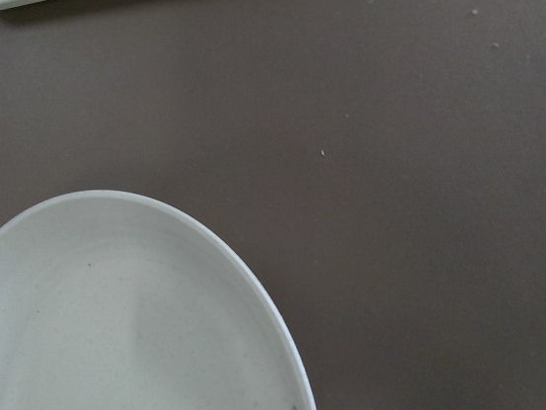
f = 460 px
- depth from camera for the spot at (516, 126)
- 18.8 centimeters
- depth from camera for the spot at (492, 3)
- 19.9 centimeters
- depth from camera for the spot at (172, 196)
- 23.5 centimeters
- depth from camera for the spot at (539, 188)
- 18.2 centimeters
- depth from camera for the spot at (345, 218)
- 20.5 centimeters
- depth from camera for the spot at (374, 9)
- 21.6 centimeters
